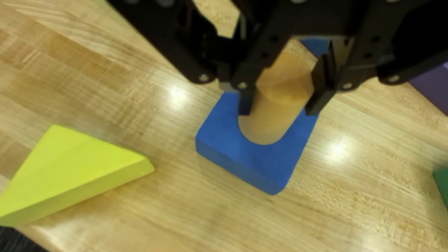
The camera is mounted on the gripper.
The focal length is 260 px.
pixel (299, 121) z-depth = 21 cm
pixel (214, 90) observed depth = 26 cm
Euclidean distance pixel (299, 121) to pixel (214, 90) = 9 cm
